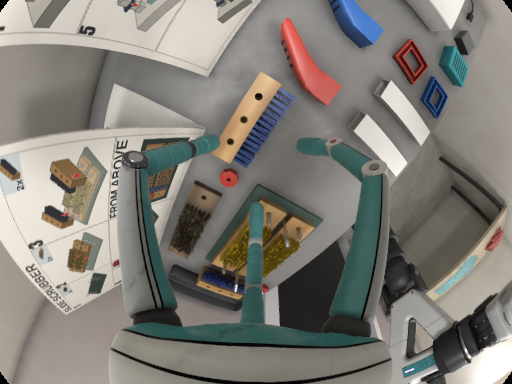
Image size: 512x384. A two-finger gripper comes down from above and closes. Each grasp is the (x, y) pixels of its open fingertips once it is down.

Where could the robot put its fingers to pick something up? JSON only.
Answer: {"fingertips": [[437, 59], [457, 88]]}

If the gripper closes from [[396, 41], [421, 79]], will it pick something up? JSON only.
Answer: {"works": true}

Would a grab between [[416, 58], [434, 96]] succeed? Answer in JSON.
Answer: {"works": false, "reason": "finger_hits_object"}

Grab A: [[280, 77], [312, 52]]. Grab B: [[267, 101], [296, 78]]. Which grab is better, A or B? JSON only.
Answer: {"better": "A", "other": "finger_hits_object"}

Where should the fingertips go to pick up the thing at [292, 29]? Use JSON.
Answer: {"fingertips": [[283, 76], [313, 56]]}

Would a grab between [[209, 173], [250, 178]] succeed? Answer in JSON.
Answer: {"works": true}

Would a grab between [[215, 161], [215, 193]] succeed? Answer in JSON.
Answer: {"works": false, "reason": "misses"}

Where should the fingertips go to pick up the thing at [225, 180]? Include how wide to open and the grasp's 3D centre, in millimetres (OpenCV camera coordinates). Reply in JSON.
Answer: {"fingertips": [[215, 170], [244, 179]], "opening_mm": 50, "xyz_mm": [-43, -27, 304]}

